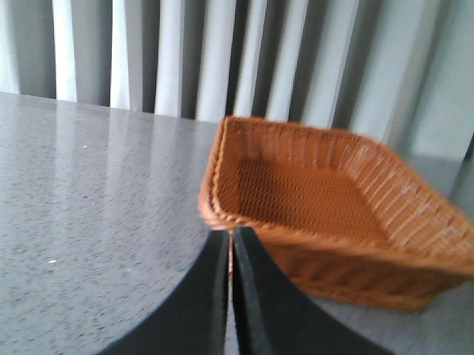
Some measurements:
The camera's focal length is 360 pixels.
- distance, fingertips to the brown wicker basket seen at (414, 214): 13 inches
